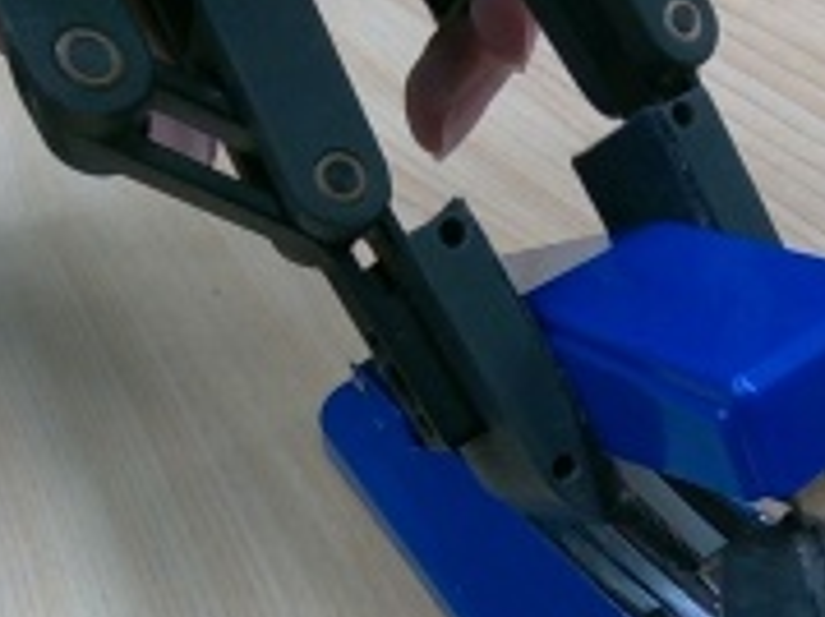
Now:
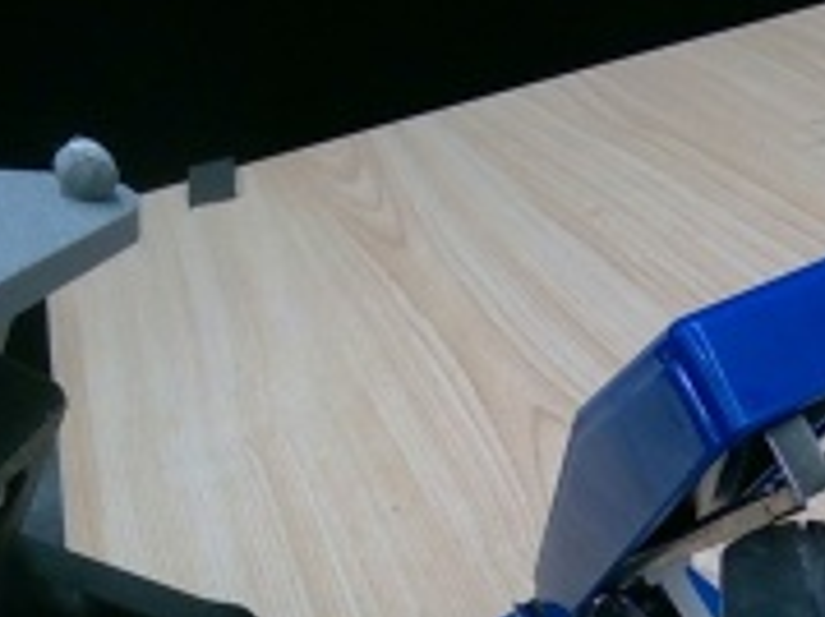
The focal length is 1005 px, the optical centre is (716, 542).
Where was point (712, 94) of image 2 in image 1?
out of view
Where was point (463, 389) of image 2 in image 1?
hidden
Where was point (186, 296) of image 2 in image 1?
out of view
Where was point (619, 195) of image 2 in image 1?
out of view
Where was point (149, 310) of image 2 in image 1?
out of view
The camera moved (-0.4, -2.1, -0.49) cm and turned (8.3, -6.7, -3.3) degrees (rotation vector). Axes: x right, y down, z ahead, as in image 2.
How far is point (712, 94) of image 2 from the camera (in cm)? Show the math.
Same point in image 1: out of view, so can't triangulate
Depth ~ 47.2 cm
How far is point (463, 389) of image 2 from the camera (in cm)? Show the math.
Same point in image 1: hidden, so can't triangulate
Depth ~ 30.1 cm
